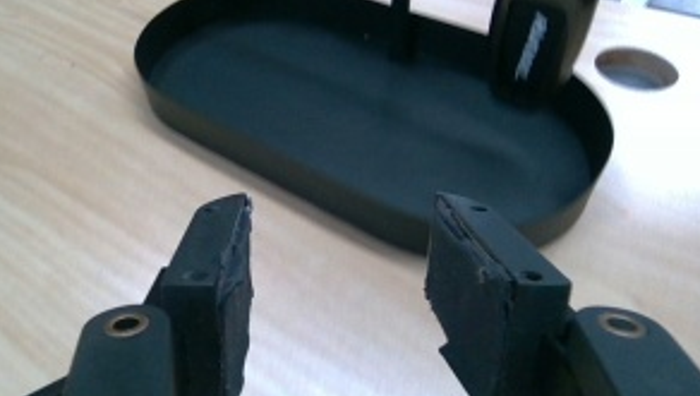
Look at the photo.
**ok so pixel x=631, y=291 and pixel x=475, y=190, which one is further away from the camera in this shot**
pixel x=475, y=190

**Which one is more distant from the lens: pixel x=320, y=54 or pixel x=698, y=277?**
pixel x=320, y=54

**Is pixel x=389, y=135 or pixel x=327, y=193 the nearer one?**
pixel x=327, y=193

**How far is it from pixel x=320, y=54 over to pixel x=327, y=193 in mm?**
147

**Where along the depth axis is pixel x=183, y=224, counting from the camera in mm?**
269

